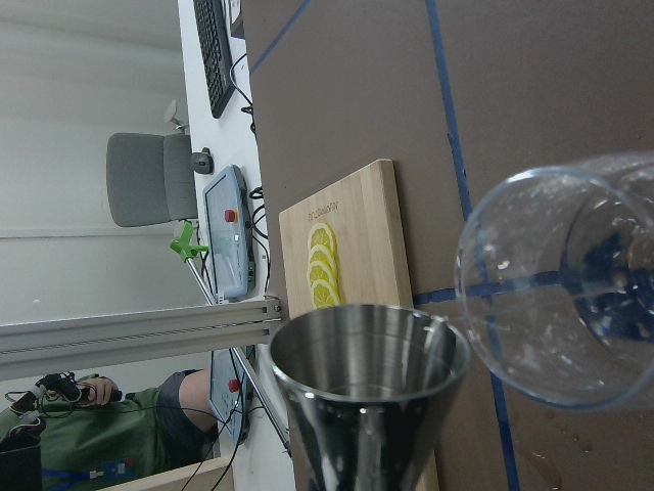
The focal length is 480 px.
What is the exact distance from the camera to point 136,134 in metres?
2.251

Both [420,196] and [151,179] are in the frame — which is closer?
[420,196]

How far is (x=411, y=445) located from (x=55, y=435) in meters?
1.585

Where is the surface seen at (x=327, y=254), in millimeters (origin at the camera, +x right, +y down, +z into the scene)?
(0, 7, 551)

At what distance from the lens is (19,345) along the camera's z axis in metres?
0.535

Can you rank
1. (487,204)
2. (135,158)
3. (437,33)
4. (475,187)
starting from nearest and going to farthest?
(487,204), (475,187), (437,33), (135,158)

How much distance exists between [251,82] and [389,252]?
458 mm

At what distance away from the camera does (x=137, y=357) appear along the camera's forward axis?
597mm

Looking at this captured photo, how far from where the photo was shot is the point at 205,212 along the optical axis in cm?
124.9

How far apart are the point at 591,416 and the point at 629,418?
2.6 cm

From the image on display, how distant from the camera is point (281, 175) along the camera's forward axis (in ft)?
2.297

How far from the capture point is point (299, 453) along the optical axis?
2.218 feet

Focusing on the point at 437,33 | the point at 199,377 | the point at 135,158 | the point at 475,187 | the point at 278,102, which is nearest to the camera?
the point at 475,187

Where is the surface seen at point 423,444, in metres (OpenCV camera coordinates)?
(0.038, 0.077, 0.187)

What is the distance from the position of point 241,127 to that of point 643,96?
924 millimetres

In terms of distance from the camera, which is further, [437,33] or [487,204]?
[437,33]

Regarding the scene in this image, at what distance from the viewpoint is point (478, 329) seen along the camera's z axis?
0.494 feet

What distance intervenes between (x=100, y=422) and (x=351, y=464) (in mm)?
1567

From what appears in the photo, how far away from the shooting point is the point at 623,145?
0.958 ft

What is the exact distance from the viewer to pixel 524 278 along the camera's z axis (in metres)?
0.165

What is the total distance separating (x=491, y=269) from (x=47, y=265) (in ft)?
8.470

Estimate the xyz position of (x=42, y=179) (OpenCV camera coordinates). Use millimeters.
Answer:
(-1430, -345, 2379)

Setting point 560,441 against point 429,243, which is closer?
point 560,441
